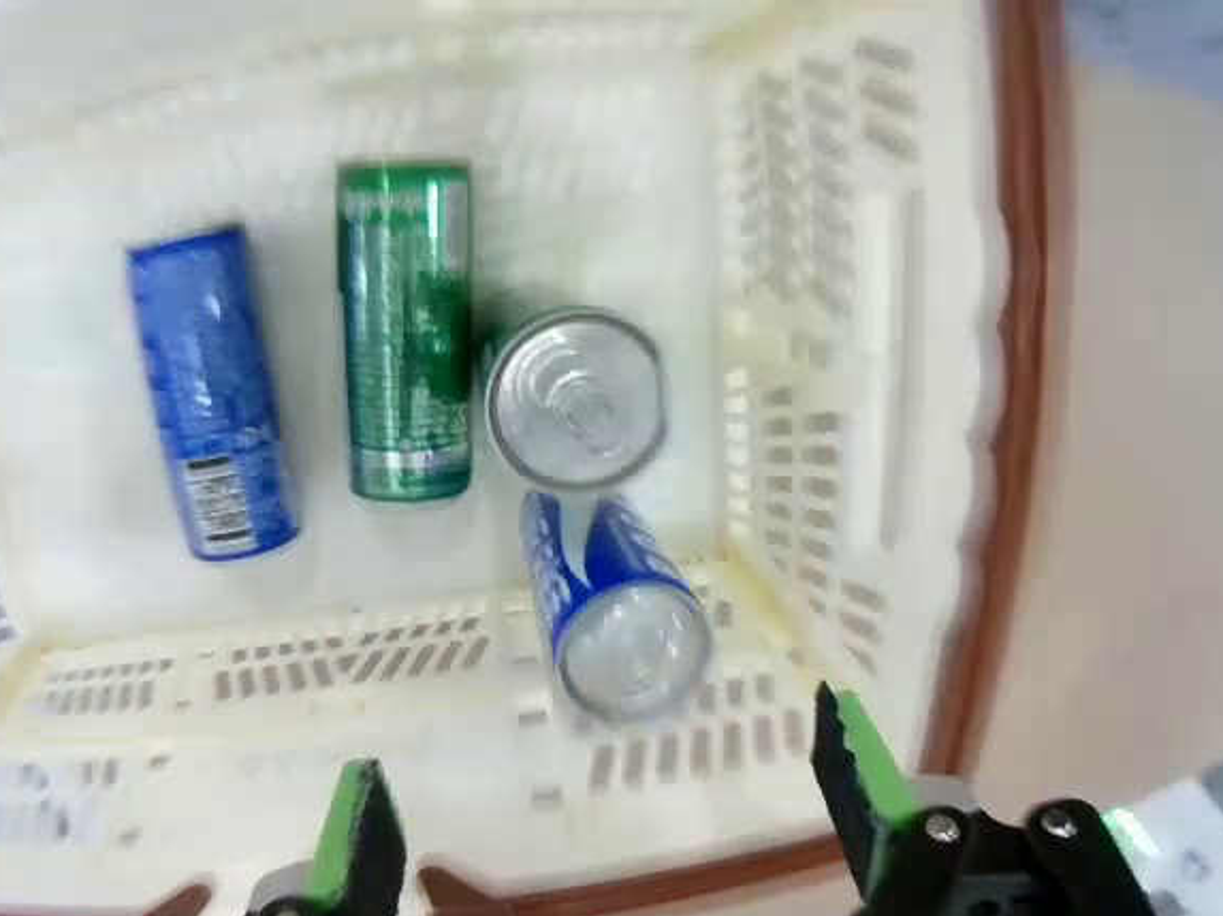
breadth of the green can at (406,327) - 4.9 centimetres
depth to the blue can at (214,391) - 26.6 centimetres
